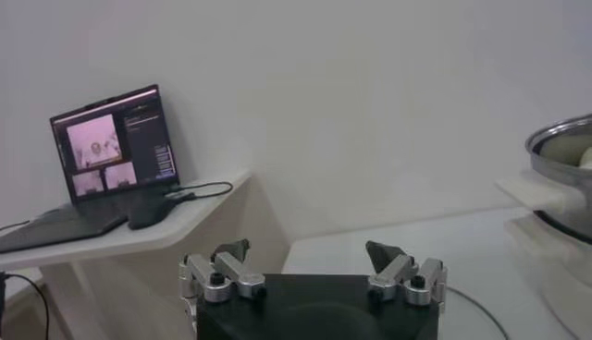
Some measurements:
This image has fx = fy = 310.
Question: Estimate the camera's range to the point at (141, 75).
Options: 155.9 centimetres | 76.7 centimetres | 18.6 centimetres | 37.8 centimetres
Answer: 76.7 centimetres

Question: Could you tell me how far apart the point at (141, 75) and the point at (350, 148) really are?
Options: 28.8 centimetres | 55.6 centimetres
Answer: 55.6 centimetres

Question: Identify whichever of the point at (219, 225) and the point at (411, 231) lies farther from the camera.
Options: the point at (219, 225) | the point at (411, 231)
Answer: the point at (219, 225)

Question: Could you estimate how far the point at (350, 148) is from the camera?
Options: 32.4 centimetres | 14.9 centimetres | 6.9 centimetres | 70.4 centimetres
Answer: 70.4 centimetres

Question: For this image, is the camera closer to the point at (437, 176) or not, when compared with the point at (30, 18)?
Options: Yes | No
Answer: Yes

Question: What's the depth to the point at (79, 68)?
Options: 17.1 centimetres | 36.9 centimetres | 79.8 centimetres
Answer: 79.8 centimetres

